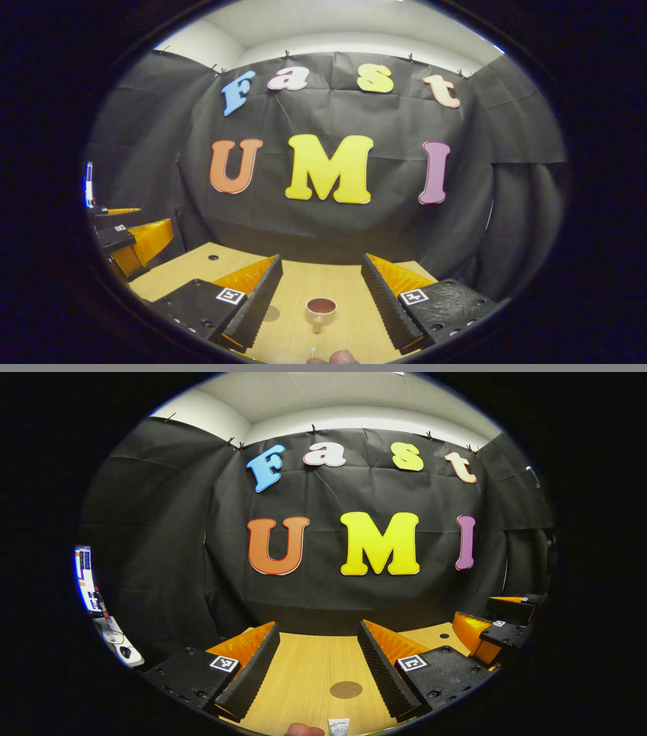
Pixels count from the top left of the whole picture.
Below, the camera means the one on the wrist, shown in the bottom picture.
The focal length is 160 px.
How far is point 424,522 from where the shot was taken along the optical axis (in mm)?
623

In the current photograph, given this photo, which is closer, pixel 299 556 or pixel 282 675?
pixel 282 675

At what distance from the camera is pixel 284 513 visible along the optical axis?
2.185 ft

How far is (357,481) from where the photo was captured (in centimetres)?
65.6

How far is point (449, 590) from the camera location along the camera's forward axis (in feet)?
2.02

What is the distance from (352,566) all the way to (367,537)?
15.0 centimetres

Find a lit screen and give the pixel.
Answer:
(84, 576)

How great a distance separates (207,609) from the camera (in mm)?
601

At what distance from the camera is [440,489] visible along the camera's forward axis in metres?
0.62

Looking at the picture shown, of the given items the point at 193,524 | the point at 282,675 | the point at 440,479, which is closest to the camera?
the point at 282,675

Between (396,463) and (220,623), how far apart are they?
1.32 m

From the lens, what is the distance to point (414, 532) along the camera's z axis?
629 millimetres

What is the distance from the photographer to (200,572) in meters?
0.59

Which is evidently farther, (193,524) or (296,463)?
(296,463)

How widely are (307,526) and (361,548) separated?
251 mm

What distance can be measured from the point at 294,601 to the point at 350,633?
29.9 centimetres

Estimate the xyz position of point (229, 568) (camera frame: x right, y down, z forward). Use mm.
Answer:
(-418, 44, 634)

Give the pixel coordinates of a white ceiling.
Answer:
(348, 392)

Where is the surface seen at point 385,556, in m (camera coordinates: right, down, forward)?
(0.258, -0.014, 0.639)

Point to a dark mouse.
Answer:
[126,651]
